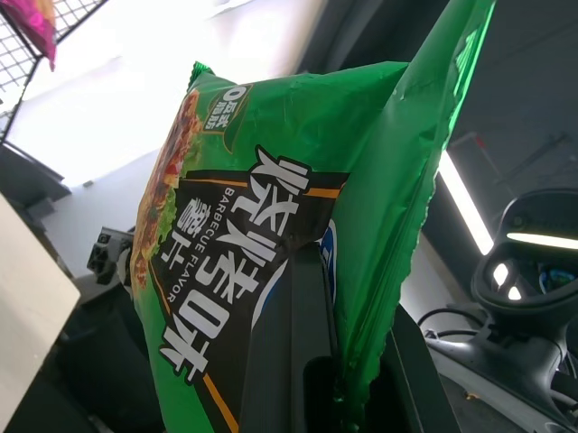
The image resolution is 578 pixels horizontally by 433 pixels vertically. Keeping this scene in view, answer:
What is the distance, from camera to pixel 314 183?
0.109m

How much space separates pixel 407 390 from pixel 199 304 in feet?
0.266

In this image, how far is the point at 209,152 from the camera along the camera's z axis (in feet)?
0.487

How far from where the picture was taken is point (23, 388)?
392mm

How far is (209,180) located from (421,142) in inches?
3.71

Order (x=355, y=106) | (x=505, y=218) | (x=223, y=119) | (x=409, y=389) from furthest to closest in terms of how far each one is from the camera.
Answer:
(x=505, y=218)
(x=223, y=119)
(x=355, y=106)
(x=409, y=389)

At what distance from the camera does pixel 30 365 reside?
42.8cm

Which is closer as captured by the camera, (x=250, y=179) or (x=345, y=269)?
(x=345, y=269)

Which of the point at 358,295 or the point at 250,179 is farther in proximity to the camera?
the point at 250,179

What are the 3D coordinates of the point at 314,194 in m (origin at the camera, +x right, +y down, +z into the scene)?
(0.008, -0.008, 0.107)

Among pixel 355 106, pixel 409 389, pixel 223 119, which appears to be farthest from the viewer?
pixel 223 119

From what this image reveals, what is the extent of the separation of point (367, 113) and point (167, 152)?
0.376ft

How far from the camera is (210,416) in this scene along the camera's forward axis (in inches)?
4.11

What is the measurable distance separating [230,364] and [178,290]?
3.7 cm

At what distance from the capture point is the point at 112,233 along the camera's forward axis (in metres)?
0.392

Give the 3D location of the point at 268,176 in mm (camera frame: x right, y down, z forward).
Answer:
(-7, -15, 123)

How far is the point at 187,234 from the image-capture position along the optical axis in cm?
14.1

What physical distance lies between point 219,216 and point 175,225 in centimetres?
2.8

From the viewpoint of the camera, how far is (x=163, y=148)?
192 mm

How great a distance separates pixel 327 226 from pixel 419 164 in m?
0.040

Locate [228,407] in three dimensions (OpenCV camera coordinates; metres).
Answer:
(-0.017, 0.055, 0.103)

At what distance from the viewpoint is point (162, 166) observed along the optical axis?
7.13 inches

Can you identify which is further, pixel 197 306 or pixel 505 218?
pixel 505 218
